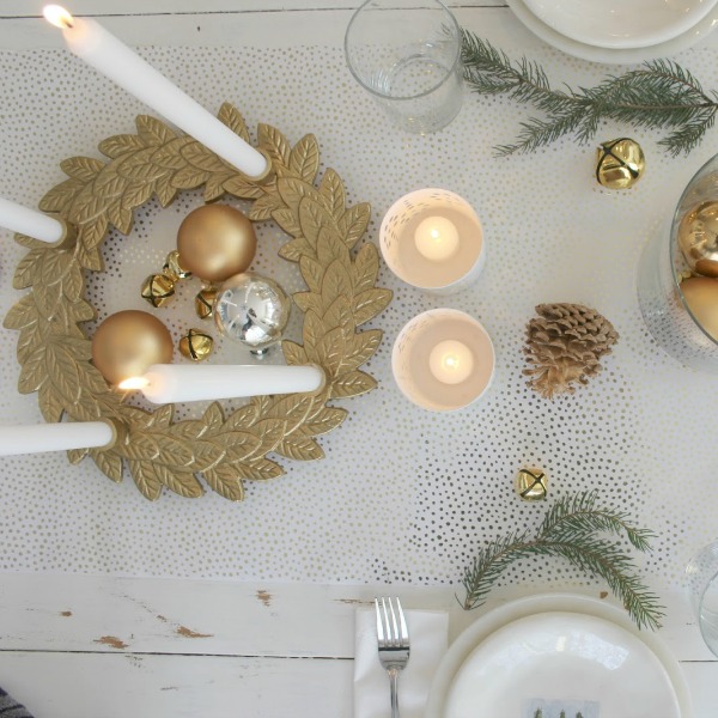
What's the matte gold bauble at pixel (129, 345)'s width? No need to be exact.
Looks like 63 millimetres.
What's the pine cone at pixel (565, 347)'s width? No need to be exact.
Looks like 63 millimetres.
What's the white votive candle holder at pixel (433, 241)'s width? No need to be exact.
Looks like 78 millimetres.
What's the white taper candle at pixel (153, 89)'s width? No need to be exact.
Looks like 21 millimetres.
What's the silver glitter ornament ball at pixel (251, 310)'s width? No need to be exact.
Looks like 62 millimetres.
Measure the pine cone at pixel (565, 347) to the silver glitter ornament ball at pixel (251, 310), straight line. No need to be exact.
Close to 241 millimetres.
